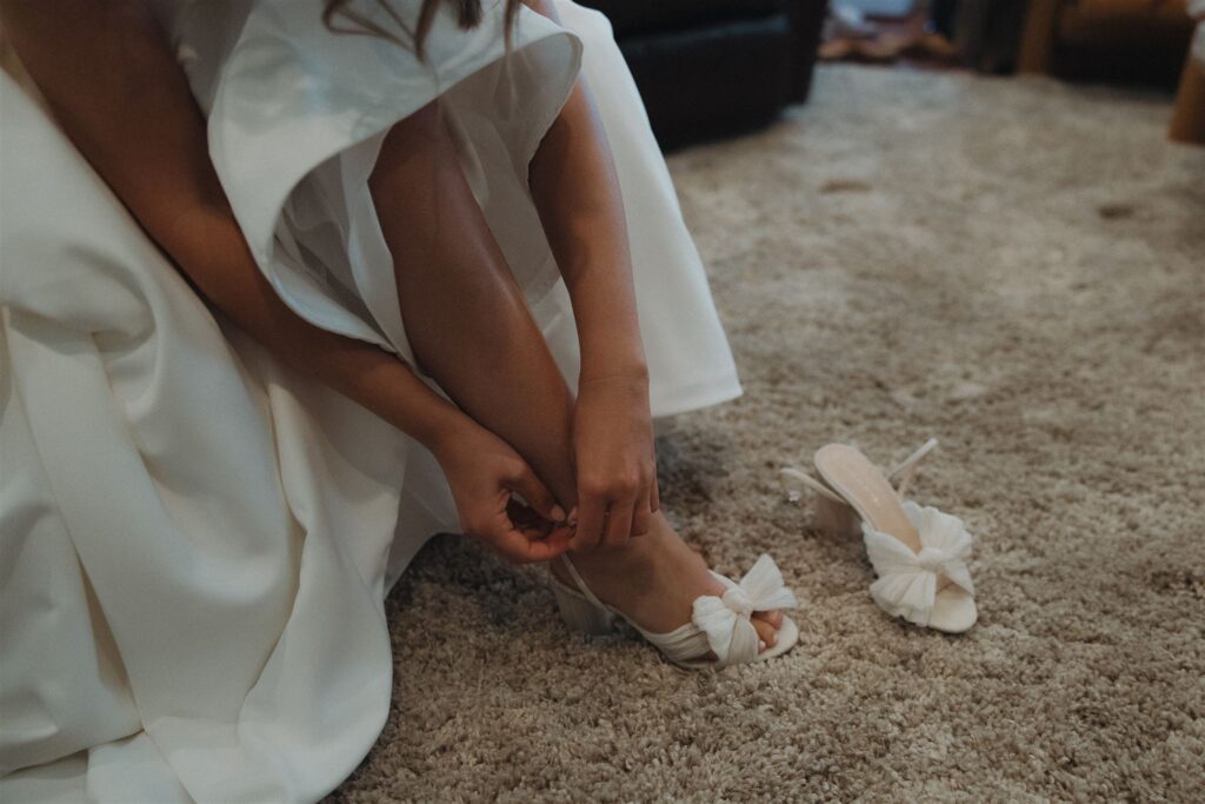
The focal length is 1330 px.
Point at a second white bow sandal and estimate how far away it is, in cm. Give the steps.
Pixel: (704, 622)
Opposite edges: (561, 612), (793, 622)
Size in pixels = √((793 - 561)² + (622 - 612)²) = 232 px
True size ≈ 22.0 cm
Depth = focal length × true size / size in pixels = 1330 × 22.0 / 232 = 126.1 cm
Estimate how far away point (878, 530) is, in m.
1.36
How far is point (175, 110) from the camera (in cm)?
108.2
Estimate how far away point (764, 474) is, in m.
1.52
